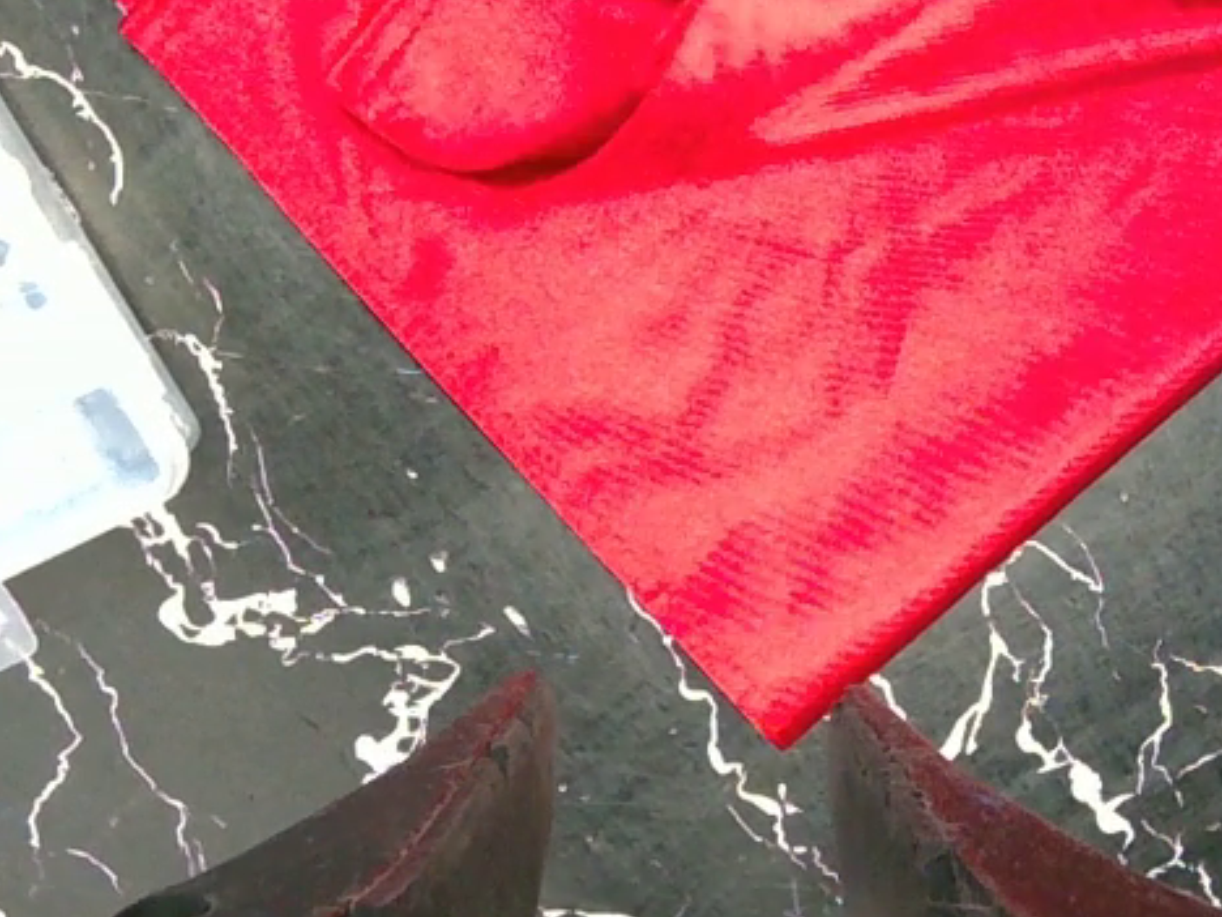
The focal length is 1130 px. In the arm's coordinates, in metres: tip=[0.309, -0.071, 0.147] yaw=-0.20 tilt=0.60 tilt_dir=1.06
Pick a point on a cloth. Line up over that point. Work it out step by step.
Cloth: at (818, 210)
Going straight down, the gripper lands at: (580, 471)
Offset right in the image ~ 0.057 m
Offset up in the image ~ 0.061 m
Image right, in the arm's axes = (cos(yaw), sin(yaw)) = (cos(-0.20), sin(-0.20)) = (0.980, -0.199)
Image up, in the arm's axes = (-sin(yaw), cos(yaw)) = (0.199, 0.980)
Move = offset right * image right + offset up * image up = 0.057 * (0.980, -0.199) + 0.061 * (0.199, 0.980) = (0.068, 0.048) m
Goal = tip + move = (0.309, -0.071) + (0.068, 0.048) = (0.377, -0.023) m
Distance to move = sqrt(0.068**2 + 0.048**2) = 0.083 m
Lined up before the move (within 0.02 m)? 0.083 >= 0.02, so no
